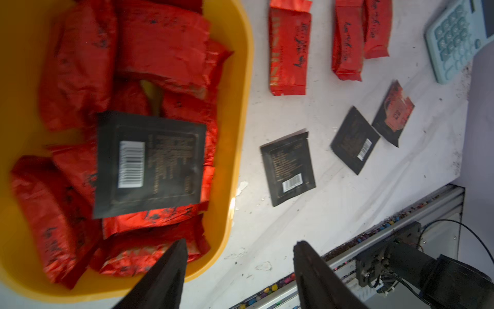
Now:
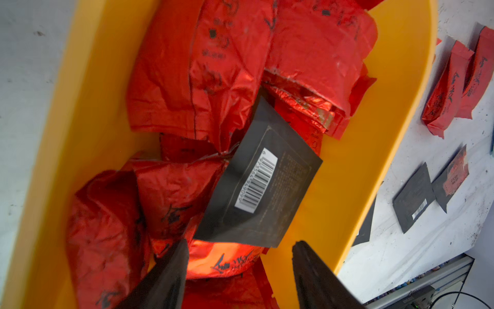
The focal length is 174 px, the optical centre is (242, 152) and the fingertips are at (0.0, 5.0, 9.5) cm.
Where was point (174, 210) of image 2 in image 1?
[91, 178]
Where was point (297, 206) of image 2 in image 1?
[201, 167]
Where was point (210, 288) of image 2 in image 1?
[151, 235]
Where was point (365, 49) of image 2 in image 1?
[201, 34]
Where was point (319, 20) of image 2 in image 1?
[150, 28]
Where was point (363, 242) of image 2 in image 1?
[310, 189]
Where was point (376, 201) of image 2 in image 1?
[311, 150]
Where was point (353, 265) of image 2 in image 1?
[310, 211]
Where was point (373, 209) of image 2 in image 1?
[309, 159]
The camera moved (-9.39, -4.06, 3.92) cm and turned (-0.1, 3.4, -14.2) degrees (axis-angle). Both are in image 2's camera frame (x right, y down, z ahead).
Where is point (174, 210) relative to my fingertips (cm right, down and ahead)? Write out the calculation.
In image 1: (91, 178)
Lens distortion: small
With the camera's turn undone = (91, 178) rotated by (0.1, -3.4, 14.2) degrees = (70, 138)
Shift in x = 70 - 174 = -104 px
Pixels from centre = 70 - 242 = -172 px
Depth = (focal length × move right - pixels from centre × move ahead) / shift = (174 × (-9.39) - (-172) × 3.92) / (-104) = (-1633.86 - (-674.24)) / (-104) = -959.62 / (-104) = 9.2 cm
Right of the camera ≈ -3.6 cm
Down from the camera ≈ 2.9 cm
Offset = (right, down, depth) - fingertips = (-3.6, 2.9, 9.2) - (0.0, 5.0, 9.5) = (-3.6, -2.1, -0.3) cm
Between the fingers? no
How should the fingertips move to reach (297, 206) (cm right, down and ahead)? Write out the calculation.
In image 1: (201, 167)
Lens distortion: small
With the camera's turn undone = (201, 167) rotated by (0.1, -3.4, 14.2) degrees = (188, 155)
Shift in x = 188 - 297 = -109 px
Pixels from centre = 188 - 242 = -54 px
Depth = (focal length × move right - pixels from centre × move ahead) / shift = (174 × (-9.39) - (-54) × 3.92) / (-109) = (-1633.86 - (-211.68)) / (-109) = -1422.18 / (-109) = 13.0 cm
Right of the camera ≈ 4.1 cm
Down from the camera ≈ 3.8 cm
Offset = (right, down, depth) - fingertips = (4.1, 3.8, 13.0) - (0.0, 5.0, 9.5) = (4.1, -1.2, 3.5) cm
Between the fingers? no
